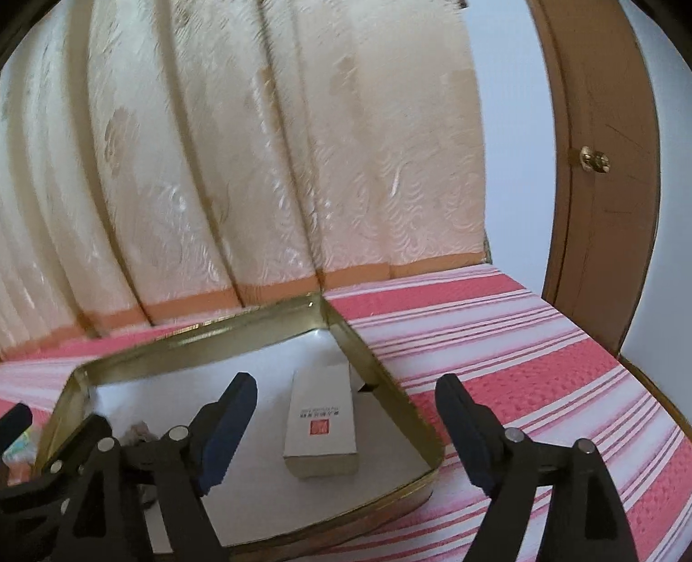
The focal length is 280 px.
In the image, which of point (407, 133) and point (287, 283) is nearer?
point (407, 133)

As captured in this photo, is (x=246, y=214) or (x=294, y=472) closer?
(x=294, y=472)

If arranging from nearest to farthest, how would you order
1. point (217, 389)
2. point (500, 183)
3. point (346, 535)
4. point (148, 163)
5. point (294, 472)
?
point (346, 535) < point (294, 472) < point (217, 389) < point (148, 163) < point (500, 183)

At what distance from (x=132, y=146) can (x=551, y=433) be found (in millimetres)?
500

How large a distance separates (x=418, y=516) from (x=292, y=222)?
0.311m

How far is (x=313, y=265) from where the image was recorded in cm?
35.8

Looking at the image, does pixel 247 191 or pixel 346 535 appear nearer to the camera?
pixel 346 535

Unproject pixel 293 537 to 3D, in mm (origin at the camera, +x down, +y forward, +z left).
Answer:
(105, 77, 22)

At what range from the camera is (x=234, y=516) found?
0.113 metres

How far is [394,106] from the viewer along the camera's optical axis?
0.274m

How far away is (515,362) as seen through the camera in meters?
0.215

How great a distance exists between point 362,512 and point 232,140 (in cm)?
34.3

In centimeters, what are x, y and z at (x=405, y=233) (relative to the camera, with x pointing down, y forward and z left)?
(-6.4, 36.2, -7.9)

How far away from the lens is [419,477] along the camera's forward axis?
0.097 m

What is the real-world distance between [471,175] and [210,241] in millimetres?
347

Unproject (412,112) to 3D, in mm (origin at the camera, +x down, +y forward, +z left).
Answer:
(-201, 280, -78)

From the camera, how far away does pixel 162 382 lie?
22.1 cm

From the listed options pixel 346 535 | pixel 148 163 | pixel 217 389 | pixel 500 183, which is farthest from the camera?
pixel 500 183

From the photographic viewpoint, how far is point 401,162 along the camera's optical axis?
31.1cm

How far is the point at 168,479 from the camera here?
0.150 feet

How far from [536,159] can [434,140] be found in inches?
11.54

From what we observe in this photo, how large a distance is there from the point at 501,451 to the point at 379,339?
0.214 m

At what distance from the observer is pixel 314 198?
12.25 inches
